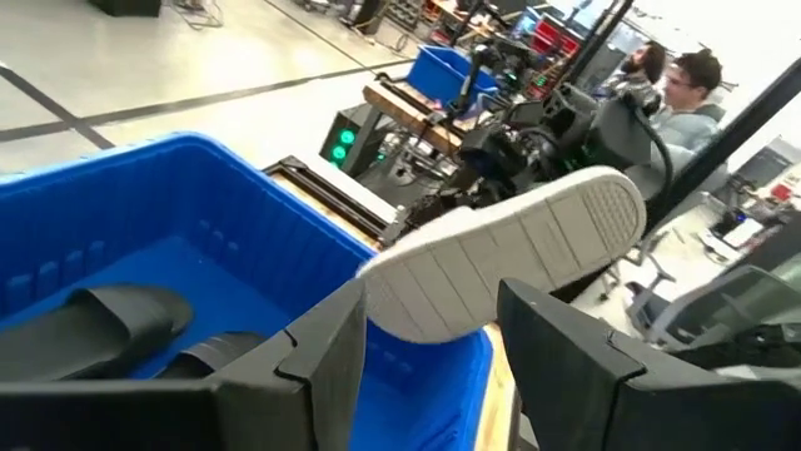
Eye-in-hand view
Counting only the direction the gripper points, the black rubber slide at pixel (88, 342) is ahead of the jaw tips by 24.1 centimetres.
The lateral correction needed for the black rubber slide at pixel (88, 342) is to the left.
